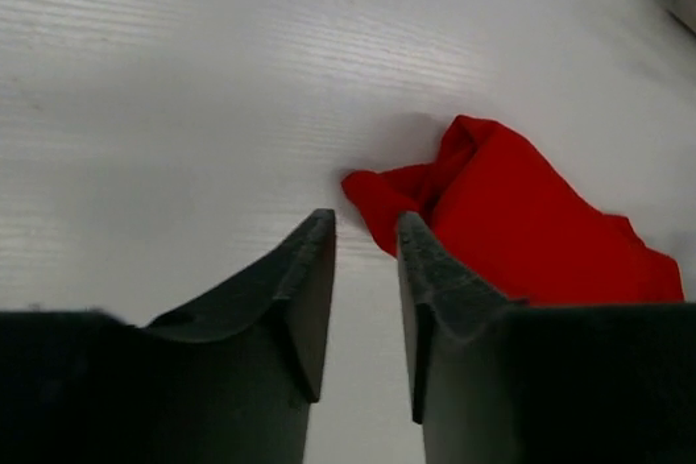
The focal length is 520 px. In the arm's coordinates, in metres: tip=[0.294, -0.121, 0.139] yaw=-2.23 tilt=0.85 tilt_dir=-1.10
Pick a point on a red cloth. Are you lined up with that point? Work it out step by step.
Red cloth: pixel (506, 215)
Going straight down, the gripper lands at: (262, 163)
Error right in the picture ≈ 0.133 m
Error up in the picture ≈ -0.036 m
Picture right, in the arm's axes = (cos(yaw), sin(yaw)) = (cos(-2.23), sin(-2.23)) = (-0.612, -0.790)
Picture up, in the arm's axes = (-sin(yaw), cos(yaw)) = (0.790, -0.612)
Move = error right × picture right + error up × picture up = 0.133 × (-0.612, -0.790) + (-0.036) × (0.790, -0.612) = (-0.110, -0.083) m
New position = tip + move = (0.294, -0.121) + (-0.110, -0.083) = (0.184, -0.204) m
Length of the move = √((-0.110)² + (-0.083)²) = 0.138 m
Lined up (within 0.02 m)? 0.138 ≥ 0.02, so no
